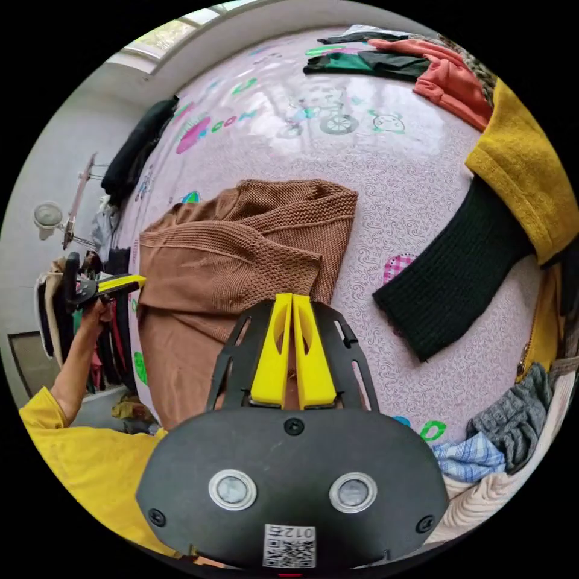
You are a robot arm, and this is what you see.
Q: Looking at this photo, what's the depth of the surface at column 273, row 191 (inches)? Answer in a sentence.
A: The surface at column 273, row 191 lies at roughly 8.8 inches from the camera.
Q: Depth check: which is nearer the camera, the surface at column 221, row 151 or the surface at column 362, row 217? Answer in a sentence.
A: Depth-wise, of the surface at column 221, row 151 and the surface at column 362, row 217, the nearer is the surface at column 362, row 217.
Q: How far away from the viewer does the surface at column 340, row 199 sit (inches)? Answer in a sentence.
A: The surface at column 340, row 199 lies at roughly 7.1 inches from the camera.
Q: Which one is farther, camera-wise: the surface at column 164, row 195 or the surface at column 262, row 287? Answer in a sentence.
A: Looking at the surface at column 164, row 195 and the surface at column 262, row 287, the one further back is the surface at column 164, row 195.
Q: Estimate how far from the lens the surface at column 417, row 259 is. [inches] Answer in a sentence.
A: The distance from the camera to the surface at column 417, row 259 is 6.3 inches.
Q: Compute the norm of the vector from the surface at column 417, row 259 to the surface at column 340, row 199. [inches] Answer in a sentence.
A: From the surface at column 417, row 259 to the surface at column 340, row 199 it is 4.6 inches.
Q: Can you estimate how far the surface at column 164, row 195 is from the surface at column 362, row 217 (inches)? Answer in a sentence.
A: The 3D distance between the surface at column 362, row 217 and the surface at column 164, row 195 comes to 22.5 inches.
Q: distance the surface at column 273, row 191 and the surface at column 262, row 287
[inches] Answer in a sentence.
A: The actual distance between the surface at column 273, row 191 and the surface at column 262, row 287 is close to 5.8 inches.
